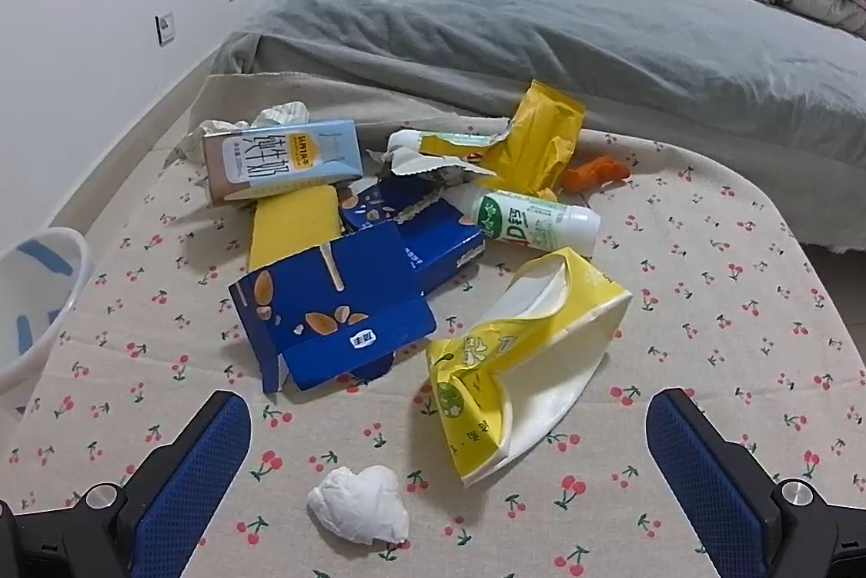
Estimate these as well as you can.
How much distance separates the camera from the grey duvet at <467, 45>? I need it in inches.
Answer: 14.9 in
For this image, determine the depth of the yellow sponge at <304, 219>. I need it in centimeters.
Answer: 29.8 cm
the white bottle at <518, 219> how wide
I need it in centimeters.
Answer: 3.0 cm
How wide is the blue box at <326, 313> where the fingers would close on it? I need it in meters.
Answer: 0.069 m
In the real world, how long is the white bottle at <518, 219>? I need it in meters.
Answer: 0.097 m
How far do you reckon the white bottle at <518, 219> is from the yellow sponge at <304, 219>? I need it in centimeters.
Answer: 13.8 cm
